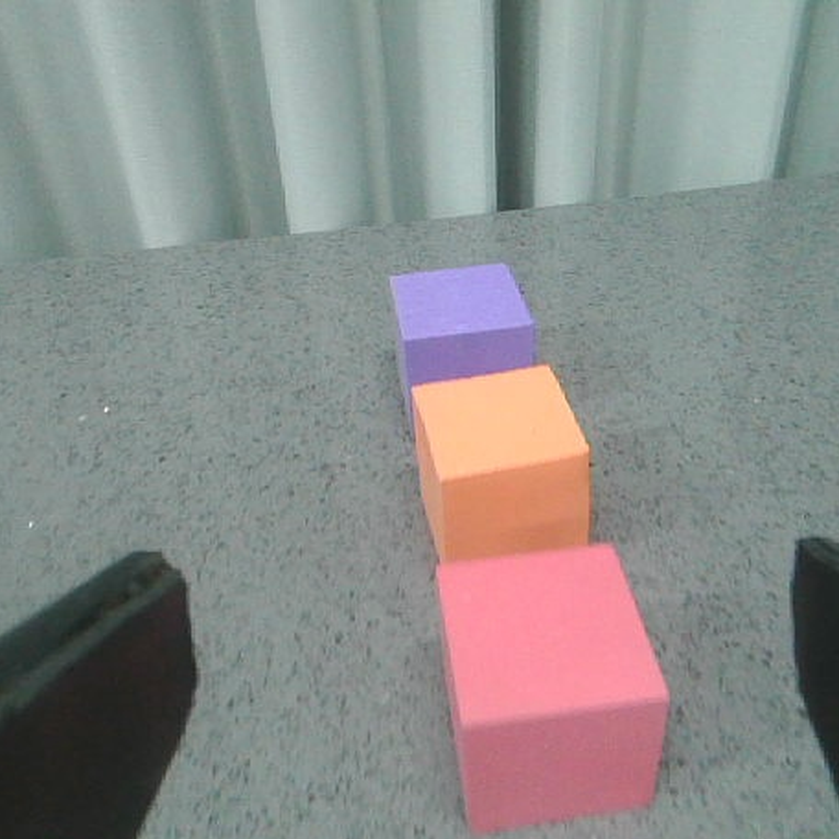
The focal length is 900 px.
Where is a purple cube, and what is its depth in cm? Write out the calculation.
Pixel: (462, 317)
Endpoints: (397, 347), (533, 324)
Span in the image = sqrt((533 - 397)^2 + (347 - 324)^2) = 138 px
Physical span: about 6.3 cm
Depth = focal length * physical span / span in the image = 900 * 6.3 / 138 = 41.1 cm
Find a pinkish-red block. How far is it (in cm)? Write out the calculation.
Pixel: (552, 676)
Endpoints: (539, 552), (574, 815)
Span in the image = sqrt((574 - 539)^2 + (815 - 552)^2) = 265 px
Physical span: about 8.1 cm
Depth = focal length * physical span / span in the image = 900 * 8.1 / 265 = 27.5 cm
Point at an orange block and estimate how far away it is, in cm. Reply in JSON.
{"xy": [499, 436], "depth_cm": 34.4}
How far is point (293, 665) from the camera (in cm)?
33.8
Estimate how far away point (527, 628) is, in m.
0.274
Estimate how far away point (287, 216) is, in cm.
62.9
